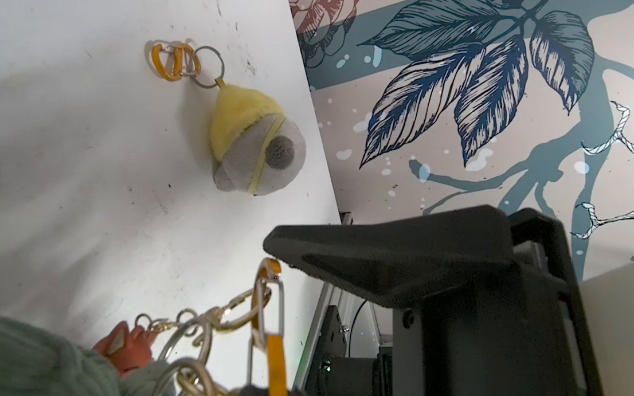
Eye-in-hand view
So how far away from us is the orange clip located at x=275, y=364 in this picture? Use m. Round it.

It's about 0.10 m away.

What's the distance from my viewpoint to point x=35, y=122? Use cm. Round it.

Maybe 15 cm.

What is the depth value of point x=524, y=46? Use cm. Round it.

Around 56 cm.

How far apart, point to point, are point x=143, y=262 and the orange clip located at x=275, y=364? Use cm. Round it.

That's roughly 13 cm.

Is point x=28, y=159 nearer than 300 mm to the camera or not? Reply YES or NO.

YES.

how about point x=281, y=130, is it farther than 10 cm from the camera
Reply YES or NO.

YES.

